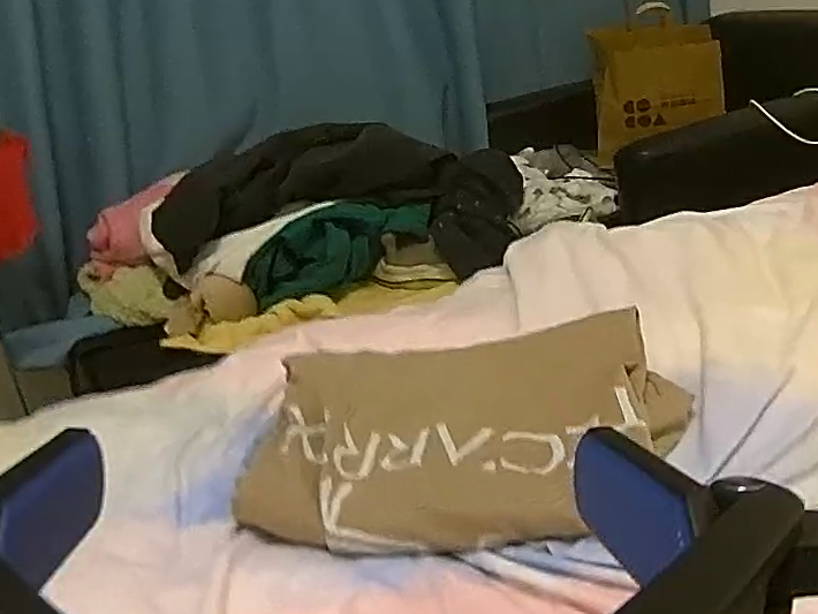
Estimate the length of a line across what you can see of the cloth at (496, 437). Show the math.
True size ~ 27.9 cm
Endpoints: (244, 473), (690, 410)
Size in the image = sqrt((690 - 244)**2 + (473 - 410)**2) = 450 px
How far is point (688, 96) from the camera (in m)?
1.509
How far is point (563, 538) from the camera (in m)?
0.429
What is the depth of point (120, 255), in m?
1.435
